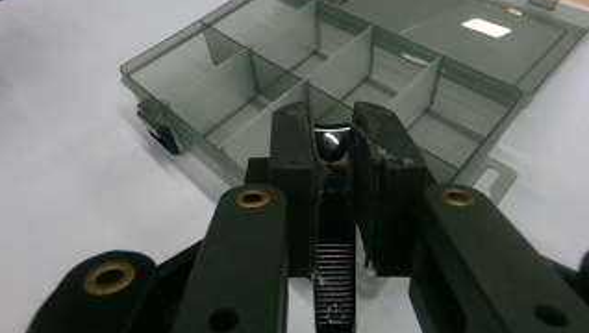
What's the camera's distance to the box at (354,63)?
Approximately 0.251 m
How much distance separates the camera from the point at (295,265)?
Approximately 0.085 m
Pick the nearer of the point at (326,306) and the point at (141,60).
The point at (326,306)
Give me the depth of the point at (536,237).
Approximately 0.201 m
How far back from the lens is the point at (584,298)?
Approximately 0.061 m
